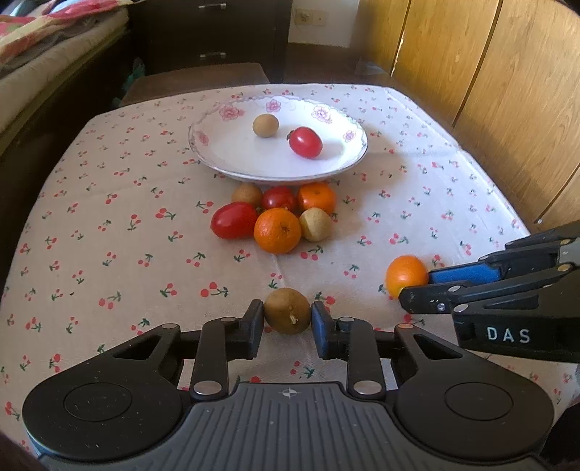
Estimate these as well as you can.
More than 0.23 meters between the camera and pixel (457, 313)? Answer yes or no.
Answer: no
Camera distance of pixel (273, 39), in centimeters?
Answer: ~77.8 centimeters
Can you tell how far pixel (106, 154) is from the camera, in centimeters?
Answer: ~26.9 centimeters
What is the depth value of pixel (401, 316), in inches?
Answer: ~7.2 inches
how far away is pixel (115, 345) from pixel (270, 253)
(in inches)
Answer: ~5.3 inches
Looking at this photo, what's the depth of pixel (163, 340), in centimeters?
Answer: ~8.2 centimeters
